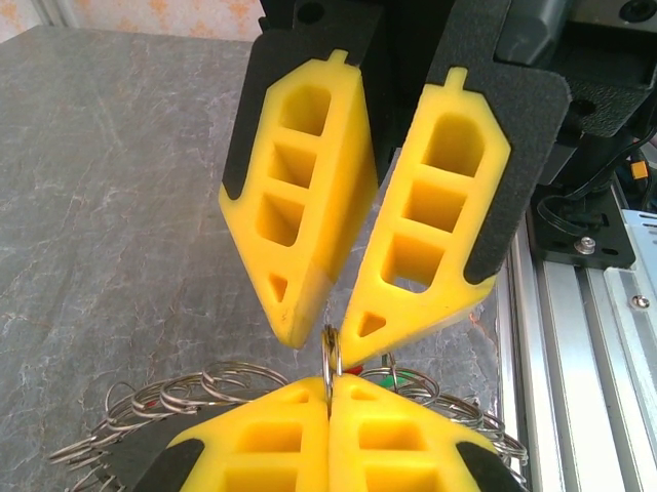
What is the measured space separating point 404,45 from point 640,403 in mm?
251

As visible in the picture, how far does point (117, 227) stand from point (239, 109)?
0.935 ft

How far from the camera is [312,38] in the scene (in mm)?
89

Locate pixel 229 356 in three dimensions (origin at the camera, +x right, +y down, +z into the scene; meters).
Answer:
(-0.059, 0.069, 0.254)

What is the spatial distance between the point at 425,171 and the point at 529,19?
0.033m

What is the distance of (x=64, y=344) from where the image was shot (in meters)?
0.261

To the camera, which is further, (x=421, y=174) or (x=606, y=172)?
(x=606, y=172)

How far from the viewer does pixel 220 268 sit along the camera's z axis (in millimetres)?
303

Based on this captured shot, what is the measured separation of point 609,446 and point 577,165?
201mm

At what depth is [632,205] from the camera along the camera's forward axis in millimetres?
346

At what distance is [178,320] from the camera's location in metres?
0.273

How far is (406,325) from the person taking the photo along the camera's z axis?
0.081 metres

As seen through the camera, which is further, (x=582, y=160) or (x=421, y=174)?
(x=582, y=160)

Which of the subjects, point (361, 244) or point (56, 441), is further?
point (361, 244)

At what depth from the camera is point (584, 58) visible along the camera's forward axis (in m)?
0.096

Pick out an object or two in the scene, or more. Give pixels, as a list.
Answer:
- keyring (206, 395)

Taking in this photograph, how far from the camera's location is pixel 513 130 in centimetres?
7.5

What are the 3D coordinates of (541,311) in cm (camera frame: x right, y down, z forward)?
(15.0, 4.4, 27.6)
